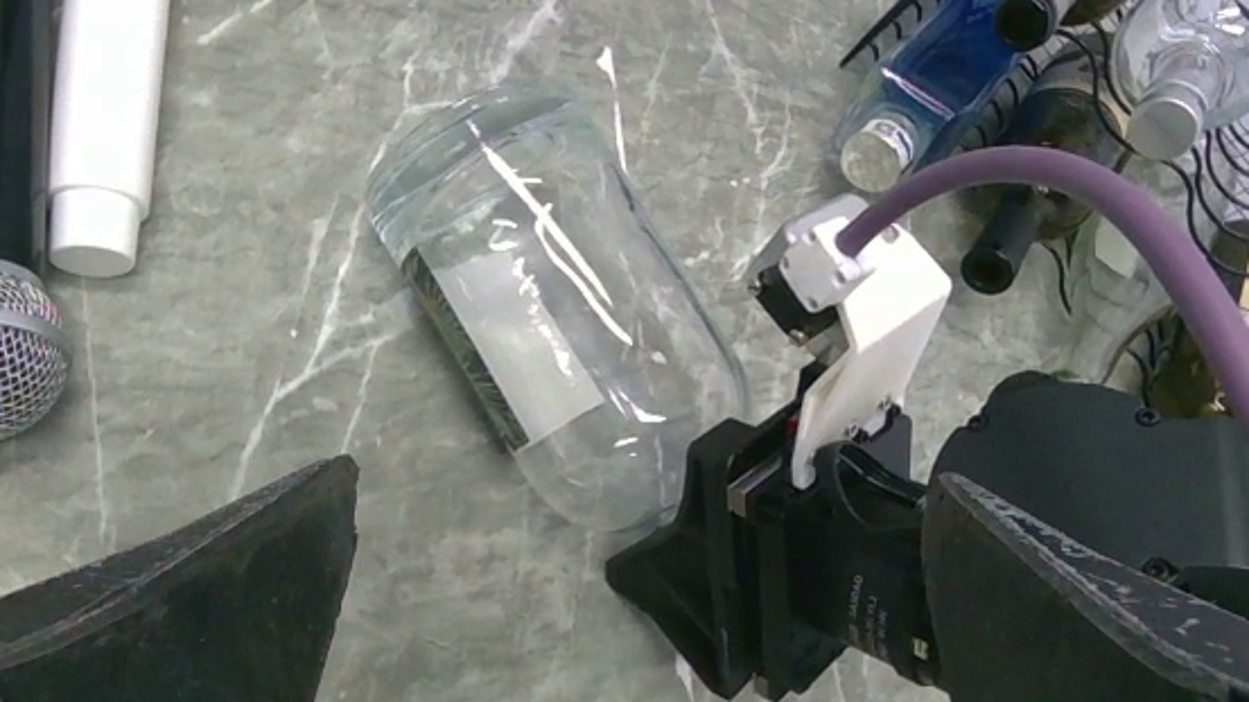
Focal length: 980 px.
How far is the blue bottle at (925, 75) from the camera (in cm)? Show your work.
Real span ≈ 5.4 cm
Endpoints: (896, 52), (967, 107)
Span in pixels = sqrt((967 - 896)^2 + (107 - 52)^2) = 90 px
Distance = focal length * real span / span in pixels = 980 * 5.4 / 90 = 58.8 cm
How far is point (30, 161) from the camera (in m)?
0.302
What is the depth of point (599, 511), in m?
0.395
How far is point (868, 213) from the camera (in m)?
0.272
